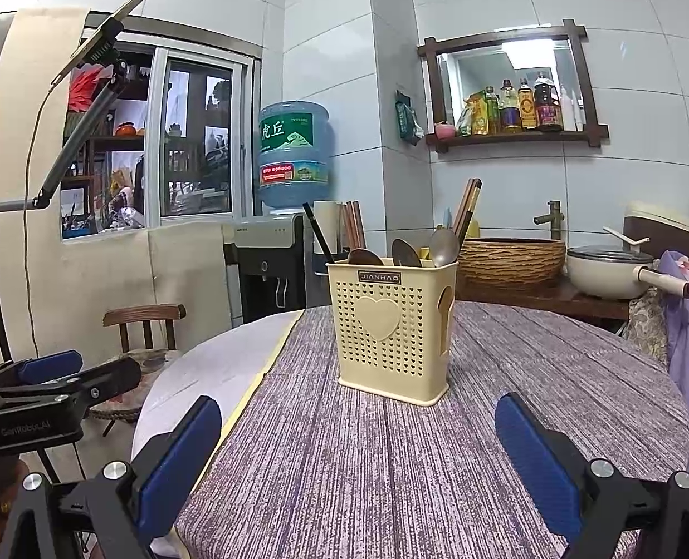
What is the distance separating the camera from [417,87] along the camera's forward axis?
131.7cm

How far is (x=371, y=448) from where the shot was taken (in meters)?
0.28

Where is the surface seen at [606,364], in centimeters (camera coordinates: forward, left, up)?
(38.2, -38.2, -11.9)

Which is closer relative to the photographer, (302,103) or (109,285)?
(109,285)

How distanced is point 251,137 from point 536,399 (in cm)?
134.5

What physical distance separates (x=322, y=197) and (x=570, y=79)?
44.25 inches

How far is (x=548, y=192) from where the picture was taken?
3.729 feet

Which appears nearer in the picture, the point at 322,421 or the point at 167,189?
the point at 322,421

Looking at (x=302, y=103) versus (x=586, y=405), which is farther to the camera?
(x=302, y=103)

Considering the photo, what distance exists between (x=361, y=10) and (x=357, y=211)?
115.6 cm

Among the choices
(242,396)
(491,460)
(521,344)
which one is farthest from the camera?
(521,344)

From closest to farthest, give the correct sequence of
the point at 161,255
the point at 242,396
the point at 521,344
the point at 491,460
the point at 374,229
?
the point at 491,460 → the point at 242,396 → the point at 521,344 → the point at 161,255 → the point at 374,229

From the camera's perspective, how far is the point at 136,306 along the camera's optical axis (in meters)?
0.87

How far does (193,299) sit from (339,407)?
924mm

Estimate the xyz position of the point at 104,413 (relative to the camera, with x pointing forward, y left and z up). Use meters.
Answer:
(0.545, 0.504, -0.269)

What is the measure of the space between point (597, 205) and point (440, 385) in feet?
3.73

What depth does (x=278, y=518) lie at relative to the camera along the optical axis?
0.20 metres

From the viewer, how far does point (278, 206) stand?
1.17m

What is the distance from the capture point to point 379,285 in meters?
0.36

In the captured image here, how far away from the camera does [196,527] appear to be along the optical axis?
18.1cm

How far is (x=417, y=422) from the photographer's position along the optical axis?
1.053 feet

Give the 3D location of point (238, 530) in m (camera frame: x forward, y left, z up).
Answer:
(0.183, 0.077, -0.173)

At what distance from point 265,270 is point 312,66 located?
885 mm
